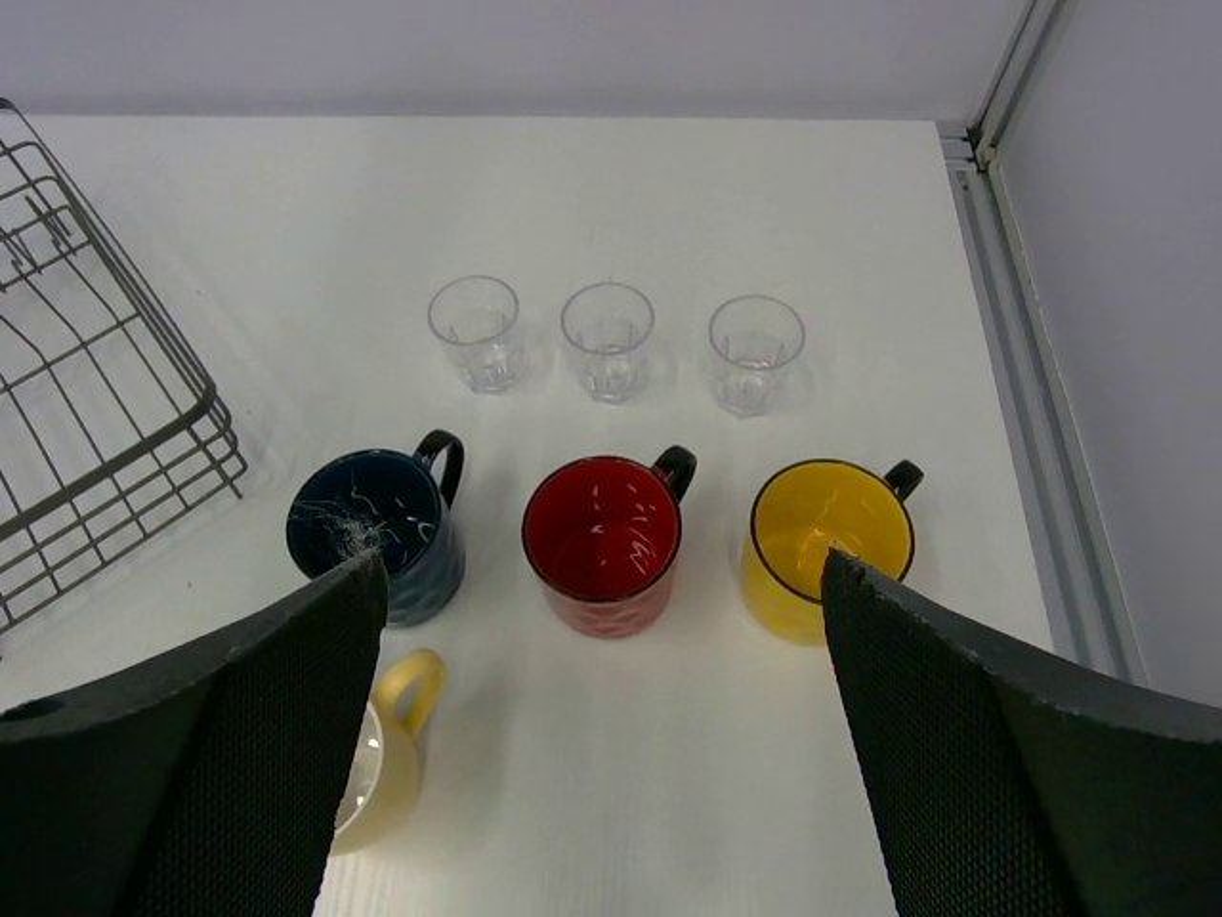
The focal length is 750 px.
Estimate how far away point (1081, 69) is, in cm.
57.8
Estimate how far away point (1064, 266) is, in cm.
59.6
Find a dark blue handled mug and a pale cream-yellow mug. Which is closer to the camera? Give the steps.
Dark blue handled mug: at (375, 497), depth ~ 46.8 cm
Pale cream-yellow mug: at (384, 778), depth ~ 34.4 cm
Comparison: 34.4 < 46.8
Closer to the camera: pale cream-yellow mug
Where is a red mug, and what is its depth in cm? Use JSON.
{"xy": [600, 524], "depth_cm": 47.8}
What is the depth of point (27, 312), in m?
0.62
